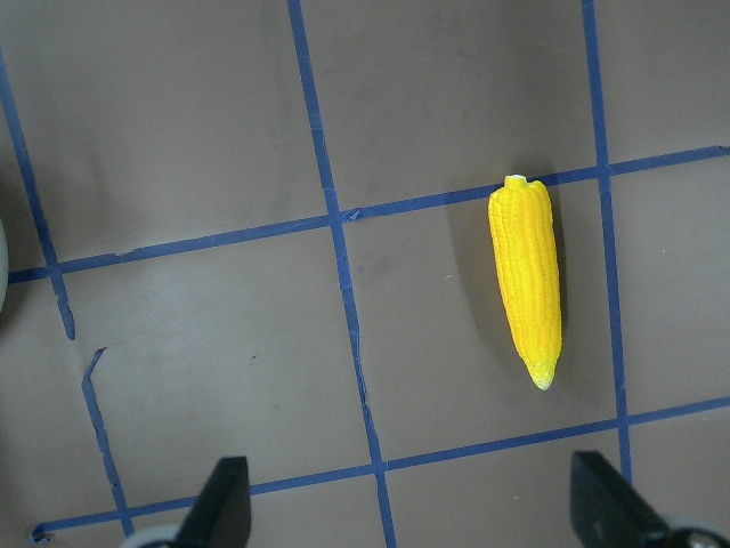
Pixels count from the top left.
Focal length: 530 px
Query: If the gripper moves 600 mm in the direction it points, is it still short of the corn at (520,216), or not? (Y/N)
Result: N
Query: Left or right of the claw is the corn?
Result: right
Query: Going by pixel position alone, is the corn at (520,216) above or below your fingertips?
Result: above
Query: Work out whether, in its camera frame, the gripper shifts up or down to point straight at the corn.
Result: up
